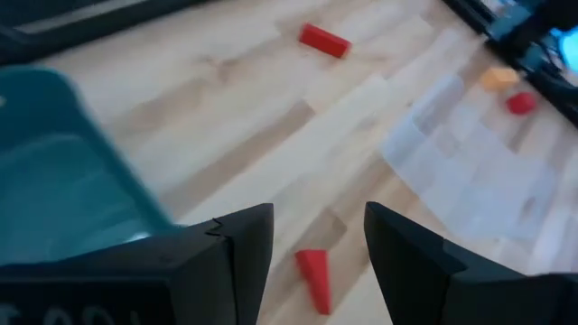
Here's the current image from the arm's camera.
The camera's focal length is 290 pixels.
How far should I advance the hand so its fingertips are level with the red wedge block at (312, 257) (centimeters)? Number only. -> 14.0
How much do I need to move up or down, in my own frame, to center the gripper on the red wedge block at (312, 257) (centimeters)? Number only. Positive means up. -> -12.6
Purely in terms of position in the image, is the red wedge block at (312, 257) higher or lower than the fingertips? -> lower
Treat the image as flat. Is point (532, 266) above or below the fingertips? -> below
